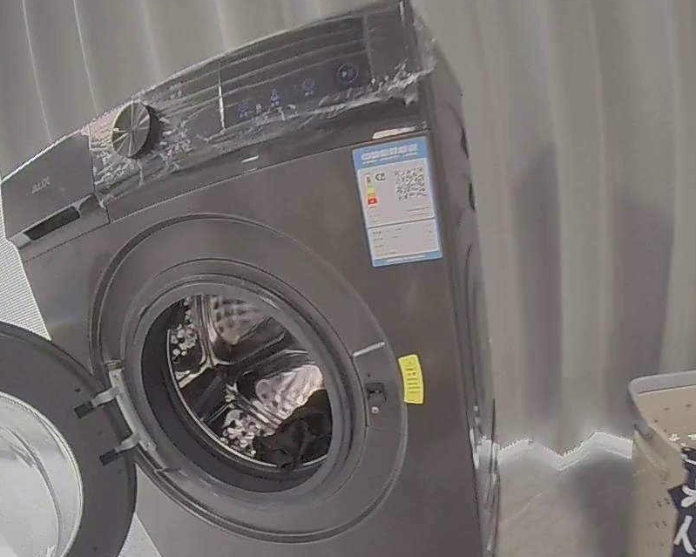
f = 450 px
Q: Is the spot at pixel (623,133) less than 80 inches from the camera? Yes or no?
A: Yes
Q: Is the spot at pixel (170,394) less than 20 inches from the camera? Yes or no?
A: No
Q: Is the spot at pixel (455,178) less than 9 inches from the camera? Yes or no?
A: No
